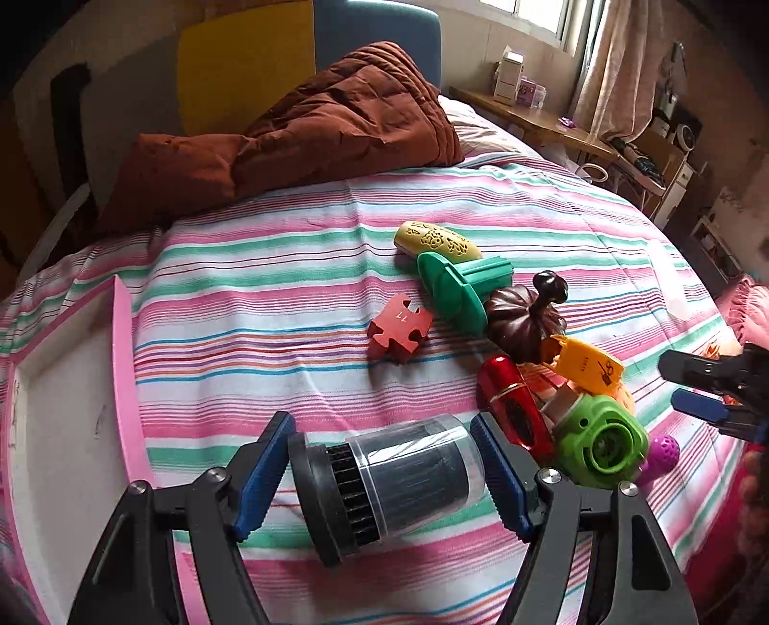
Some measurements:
The side of the image the red case at (x=514, y=404) must move toward to reach the black cap at (x=385, y=483) is the left.
For the black cap at (x=385, y=483) versus the red puzzle-shaped block at (x=399, y=327) in the camera frame, the vertical direction is down.
To place the red puzzle-shaped block at (x=399, y=327) at the yellow-orange toy at (x=587, y=366), the robot would have to move it horizontally to the right in the image.
Vertical direction in the photo, the yellow-orange toy at (x=587, y=366) to the black cap at (x=385, y=483): down.
Along the camera's depth axis, the red puzzle-shaped block at (x=399, y=327) relative to the black cap at (x=385, y=483) is farther.
the black cap at (x=385, y=483) is the destination; in depth from the camera, the yellow-orange toy at (x=587, y=366) goes closer
